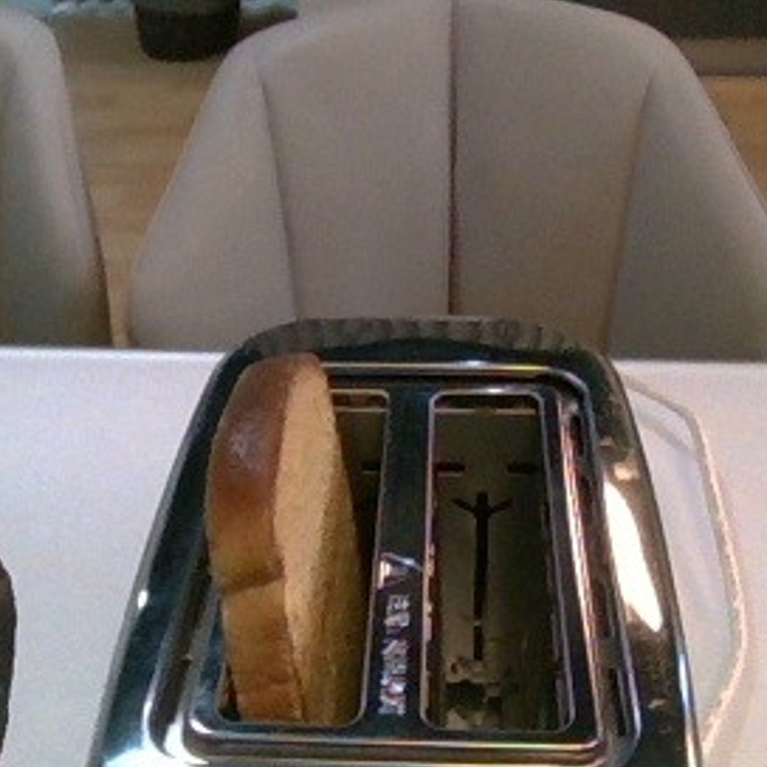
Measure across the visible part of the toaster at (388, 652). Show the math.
Real size ≈ 15.4 cm
Edges: (117, 652), (686, 652)
Size in pixels = 686 − 117 = 569 px
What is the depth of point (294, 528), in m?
0.31
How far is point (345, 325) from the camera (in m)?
0.43
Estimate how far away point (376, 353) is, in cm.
41.5
